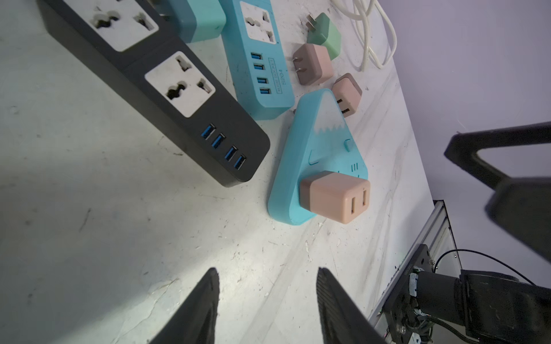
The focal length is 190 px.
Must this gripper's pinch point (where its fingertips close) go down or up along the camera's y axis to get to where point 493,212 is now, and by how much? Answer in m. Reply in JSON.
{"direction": "up", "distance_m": 0.036}

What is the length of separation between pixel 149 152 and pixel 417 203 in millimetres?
513

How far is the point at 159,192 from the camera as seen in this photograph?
142 mm

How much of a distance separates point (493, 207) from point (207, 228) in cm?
16.1

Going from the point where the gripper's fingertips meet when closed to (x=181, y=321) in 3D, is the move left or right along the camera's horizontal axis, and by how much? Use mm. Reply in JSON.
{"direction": "left", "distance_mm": 28}

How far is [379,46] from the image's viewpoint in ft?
1.47

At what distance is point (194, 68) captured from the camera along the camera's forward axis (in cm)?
14.0

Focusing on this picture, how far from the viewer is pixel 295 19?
274 mm

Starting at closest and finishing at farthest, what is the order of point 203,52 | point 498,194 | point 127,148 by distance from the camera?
point 498,194 < point 127,148 < point 203,52

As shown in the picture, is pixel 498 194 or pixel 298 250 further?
pixel 298 250

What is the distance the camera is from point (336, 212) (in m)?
0.15

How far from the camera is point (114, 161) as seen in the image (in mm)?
129

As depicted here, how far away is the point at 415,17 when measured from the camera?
1.565 feet

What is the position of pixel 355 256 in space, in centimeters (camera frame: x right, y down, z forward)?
(11.8, 11.3, 26.8)

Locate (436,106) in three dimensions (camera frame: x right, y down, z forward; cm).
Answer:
(42.4, -15.1, 49.5)

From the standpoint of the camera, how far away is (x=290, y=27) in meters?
0.26

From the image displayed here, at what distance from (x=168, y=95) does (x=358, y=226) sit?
0.917 feet

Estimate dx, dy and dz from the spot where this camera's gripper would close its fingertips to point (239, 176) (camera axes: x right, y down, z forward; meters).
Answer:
(-0.024, -0.046, 0.054)

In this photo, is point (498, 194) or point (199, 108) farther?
point (199, 108)

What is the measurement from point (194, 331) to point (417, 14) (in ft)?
2.28

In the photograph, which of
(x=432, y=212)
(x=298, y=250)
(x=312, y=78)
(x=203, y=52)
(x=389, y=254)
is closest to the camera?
(x=203, y=52)

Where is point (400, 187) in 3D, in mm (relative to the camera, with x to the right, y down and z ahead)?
(263, 35, 393)

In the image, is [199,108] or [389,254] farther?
[389,254]

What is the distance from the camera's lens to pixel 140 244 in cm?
13.1

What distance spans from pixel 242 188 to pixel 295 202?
5.1 cm

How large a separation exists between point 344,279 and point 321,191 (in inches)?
6.19

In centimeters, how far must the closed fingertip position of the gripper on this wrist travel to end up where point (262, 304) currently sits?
10.4
